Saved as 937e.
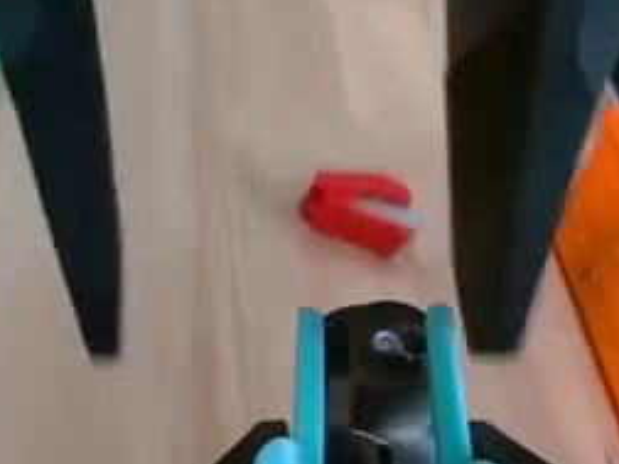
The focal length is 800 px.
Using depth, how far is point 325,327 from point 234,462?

Roughly 2.9 cm in a straight line.

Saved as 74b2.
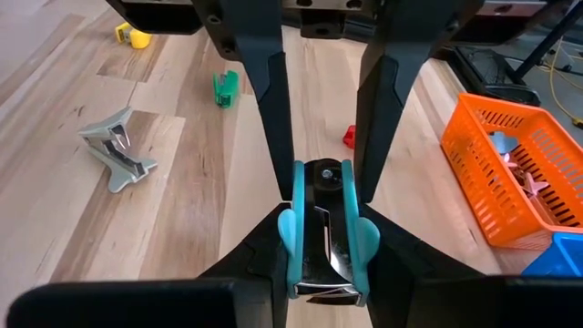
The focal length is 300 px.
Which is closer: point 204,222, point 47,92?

Closer: point 204,222

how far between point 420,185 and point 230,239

18.2 cm or so.

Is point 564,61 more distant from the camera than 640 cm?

No

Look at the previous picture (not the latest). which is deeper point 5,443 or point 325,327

Point 5,443 sits farther back.

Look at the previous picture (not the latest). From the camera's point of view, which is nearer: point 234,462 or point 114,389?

point 234,462

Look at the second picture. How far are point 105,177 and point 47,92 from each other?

That's roughly 10.6 cm.

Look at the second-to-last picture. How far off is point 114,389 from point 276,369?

That's roughly 5.0 cm.

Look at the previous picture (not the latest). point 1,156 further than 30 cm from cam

No

